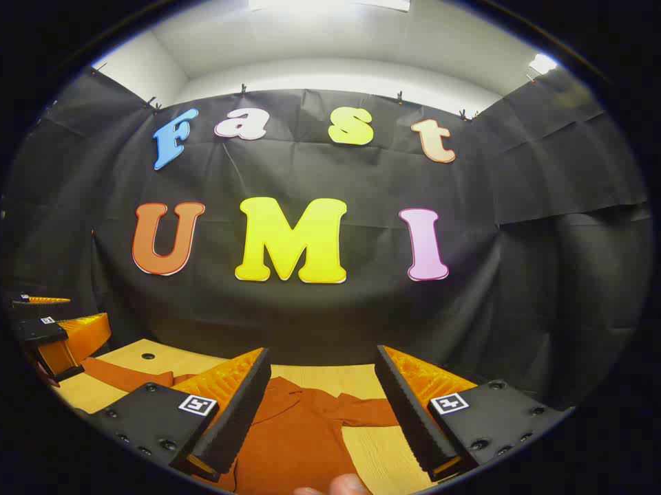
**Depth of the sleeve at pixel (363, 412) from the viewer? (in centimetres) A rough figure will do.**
40 centimetres

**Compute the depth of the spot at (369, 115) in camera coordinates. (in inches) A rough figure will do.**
35 inches

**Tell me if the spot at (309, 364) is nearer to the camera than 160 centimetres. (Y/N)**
Y

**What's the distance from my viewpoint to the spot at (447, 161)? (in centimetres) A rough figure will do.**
88 centimetres

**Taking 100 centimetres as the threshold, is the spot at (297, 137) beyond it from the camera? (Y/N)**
N

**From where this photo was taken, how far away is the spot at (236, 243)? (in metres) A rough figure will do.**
0.68 metres

